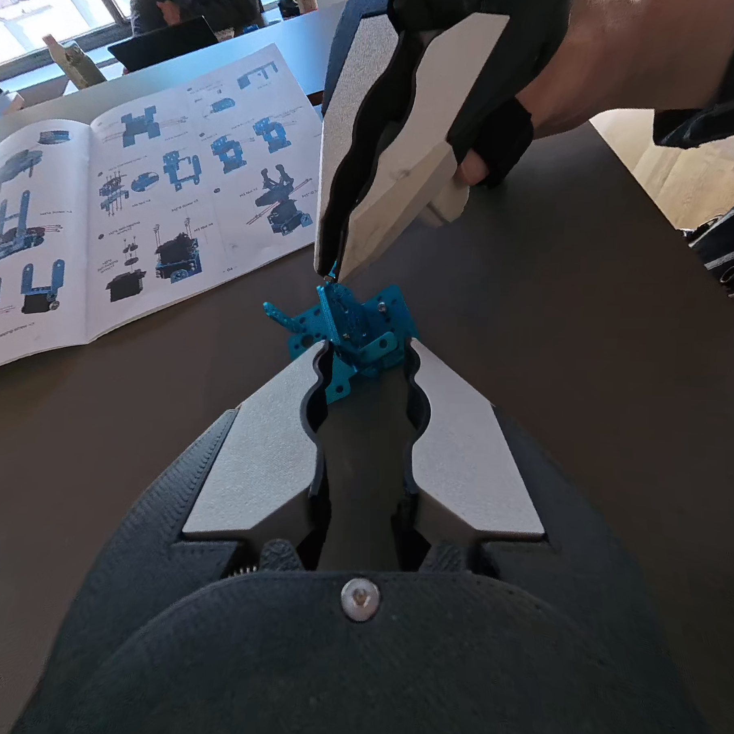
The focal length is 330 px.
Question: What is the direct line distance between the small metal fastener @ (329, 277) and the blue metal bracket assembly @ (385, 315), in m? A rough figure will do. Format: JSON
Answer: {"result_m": 0.04}

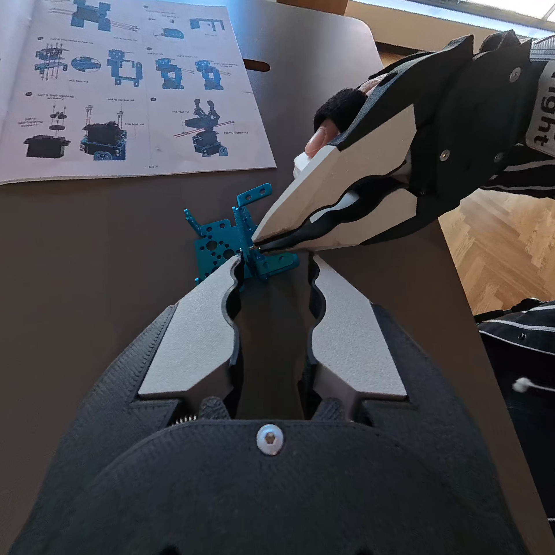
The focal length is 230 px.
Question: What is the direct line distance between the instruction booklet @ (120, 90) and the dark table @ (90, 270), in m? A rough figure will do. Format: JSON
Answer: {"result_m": 0.19}

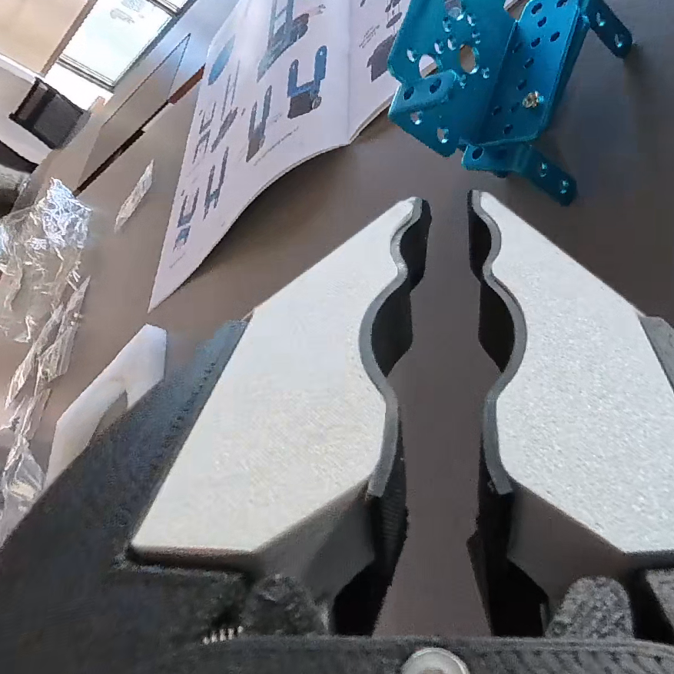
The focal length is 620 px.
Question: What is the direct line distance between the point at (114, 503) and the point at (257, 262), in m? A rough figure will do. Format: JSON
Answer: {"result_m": 0.25}

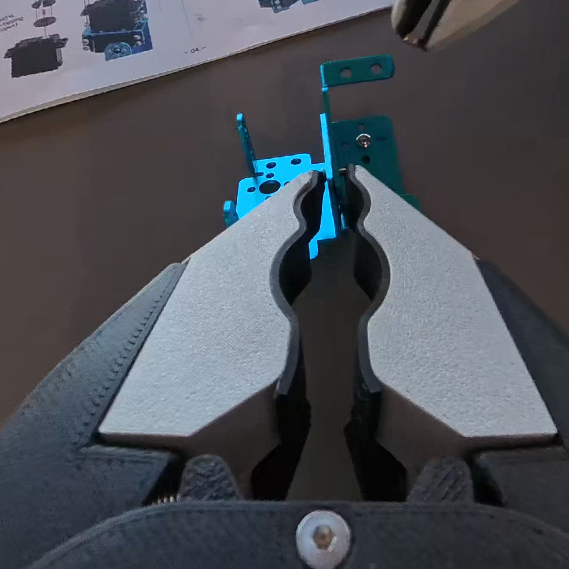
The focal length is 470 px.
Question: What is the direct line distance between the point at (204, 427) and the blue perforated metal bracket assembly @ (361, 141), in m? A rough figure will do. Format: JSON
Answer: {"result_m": 0.12}

